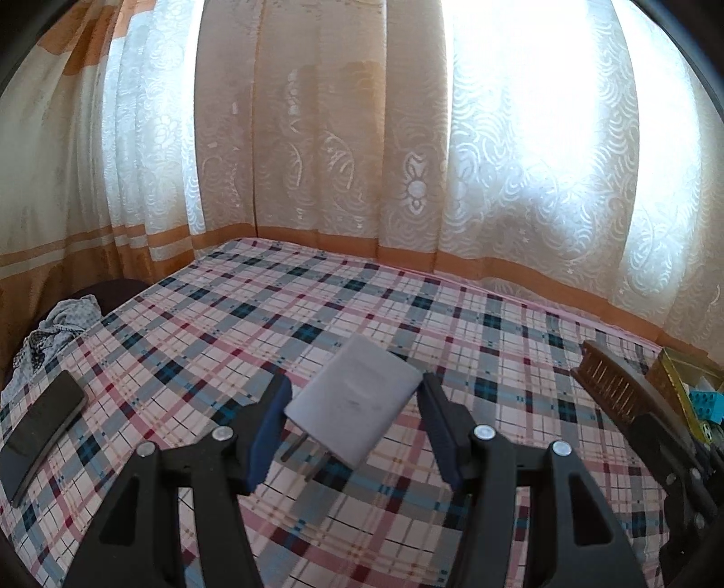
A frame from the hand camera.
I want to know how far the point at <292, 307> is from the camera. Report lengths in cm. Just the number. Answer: 29.2
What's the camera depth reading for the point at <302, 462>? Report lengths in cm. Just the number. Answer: 14.9
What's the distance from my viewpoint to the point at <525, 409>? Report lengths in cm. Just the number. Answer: 18.3
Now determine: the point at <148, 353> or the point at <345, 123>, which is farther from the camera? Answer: point at <345, 123>
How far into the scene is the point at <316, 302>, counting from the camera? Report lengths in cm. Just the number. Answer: 30.1
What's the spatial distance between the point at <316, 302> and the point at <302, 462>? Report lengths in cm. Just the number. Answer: 18.3
